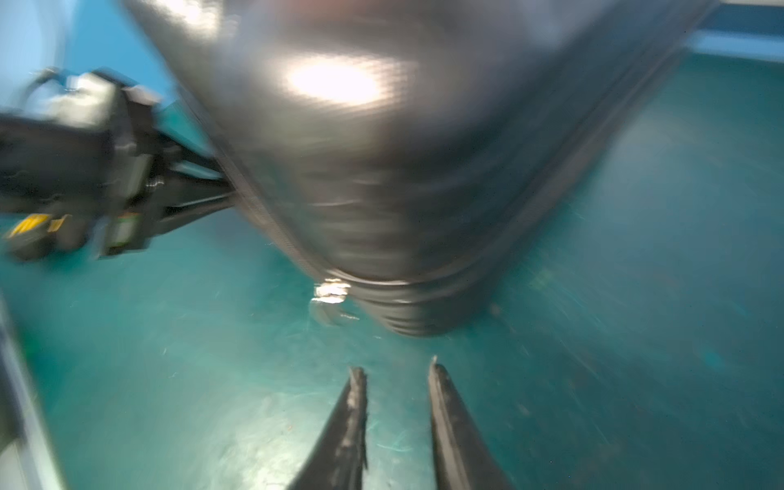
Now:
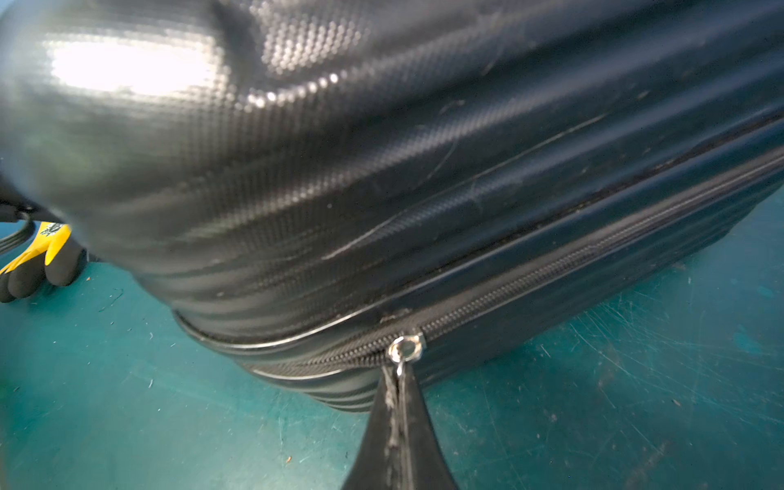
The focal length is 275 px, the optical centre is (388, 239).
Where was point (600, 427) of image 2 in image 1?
[564, 422]
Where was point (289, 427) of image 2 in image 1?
[290, 400]
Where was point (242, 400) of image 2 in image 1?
[248, 372]
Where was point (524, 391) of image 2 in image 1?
[501, 384]
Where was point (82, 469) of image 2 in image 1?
[112, 420]
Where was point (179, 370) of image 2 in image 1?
[190, 340]
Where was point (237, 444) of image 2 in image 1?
[245, 411]
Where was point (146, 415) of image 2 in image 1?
[163, 378]
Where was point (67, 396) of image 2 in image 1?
[91, 356]
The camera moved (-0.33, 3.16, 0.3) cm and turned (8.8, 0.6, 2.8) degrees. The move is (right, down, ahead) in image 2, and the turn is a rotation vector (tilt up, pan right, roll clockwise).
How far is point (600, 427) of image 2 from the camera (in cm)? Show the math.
In image 1: (564, 422)
Lens distortion: small, but non-square pixels can throw off triangulation
Depth ~ 16.6 cm
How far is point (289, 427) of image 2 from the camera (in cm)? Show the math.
In image 1: (290, 400)
Lens distortion: small, but non-square pixels can throw off triangulation
Depth ~ 19.8 cm
